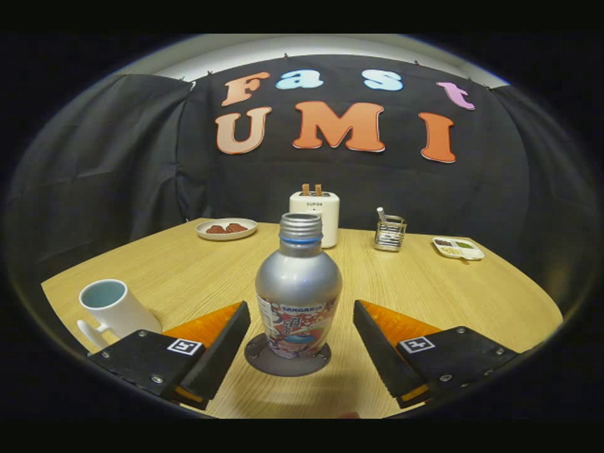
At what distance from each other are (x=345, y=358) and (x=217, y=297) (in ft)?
0.78

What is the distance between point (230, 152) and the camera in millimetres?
932

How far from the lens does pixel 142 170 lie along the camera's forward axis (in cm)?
79.2

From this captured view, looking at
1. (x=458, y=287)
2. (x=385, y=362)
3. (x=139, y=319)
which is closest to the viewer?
(x=385, y=362)

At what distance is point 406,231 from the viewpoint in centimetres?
80.4

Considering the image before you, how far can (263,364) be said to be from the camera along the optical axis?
6.71 inches

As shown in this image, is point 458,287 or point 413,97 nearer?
point 458,287

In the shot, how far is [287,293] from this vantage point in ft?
0.44

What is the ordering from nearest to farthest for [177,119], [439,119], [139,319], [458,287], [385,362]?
1. [385,362]
2. [139,319]
3. [458,287]
4. [439,119]
5. [177,119]

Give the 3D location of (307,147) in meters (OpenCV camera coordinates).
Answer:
(0.025, -0.398, 0.828)

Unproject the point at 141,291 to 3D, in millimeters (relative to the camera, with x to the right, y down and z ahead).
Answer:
(-304, 141, 272)

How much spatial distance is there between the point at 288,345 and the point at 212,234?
1.835ft

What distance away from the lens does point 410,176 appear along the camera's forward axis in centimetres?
74.0

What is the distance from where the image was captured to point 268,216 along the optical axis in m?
0.96

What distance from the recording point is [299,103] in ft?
2.56

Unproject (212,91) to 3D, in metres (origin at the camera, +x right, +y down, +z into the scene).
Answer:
(-0.534, -0.955, 0.868)

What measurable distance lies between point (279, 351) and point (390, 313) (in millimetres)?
131

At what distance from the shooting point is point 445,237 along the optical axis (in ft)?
2.29

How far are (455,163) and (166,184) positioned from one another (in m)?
1.47

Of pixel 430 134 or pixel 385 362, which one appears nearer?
pixel 385 362

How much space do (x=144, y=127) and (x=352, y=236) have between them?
1.24m

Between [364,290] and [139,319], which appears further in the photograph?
[364,290]

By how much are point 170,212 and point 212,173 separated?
36.5cm
